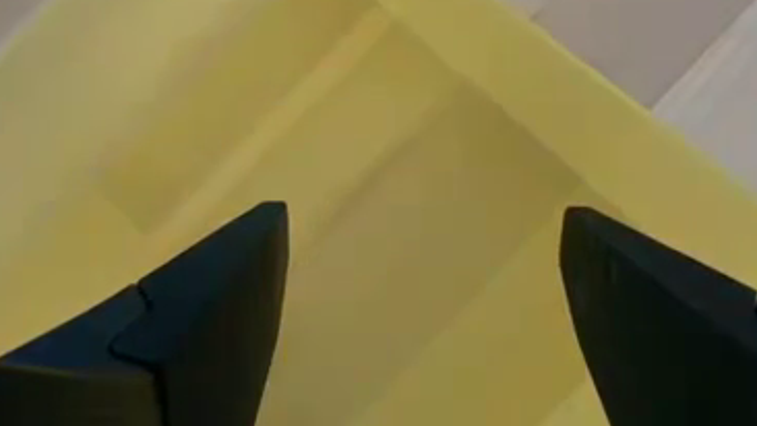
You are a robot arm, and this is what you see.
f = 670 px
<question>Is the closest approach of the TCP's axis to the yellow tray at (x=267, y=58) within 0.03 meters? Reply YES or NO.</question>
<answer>NO</answer>
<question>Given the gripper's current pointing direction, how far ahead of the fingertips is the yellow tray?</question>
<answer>0.141 meters</answer>
